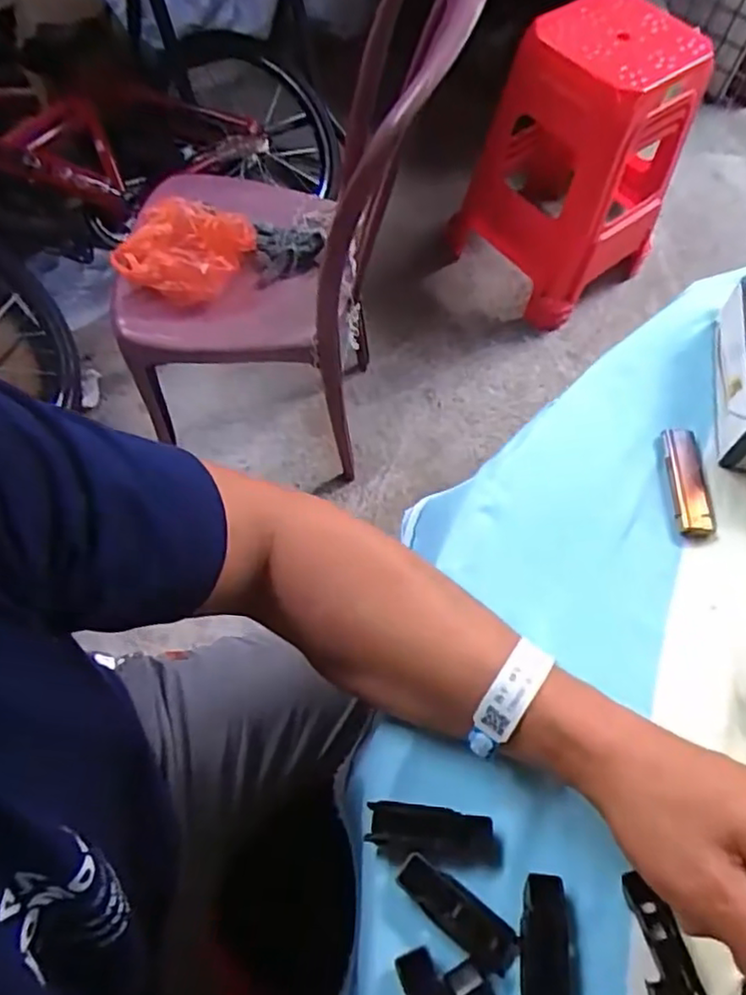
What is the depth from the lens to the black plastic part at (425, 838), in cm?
35.2
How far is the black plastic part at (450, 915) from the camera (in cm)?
33.6
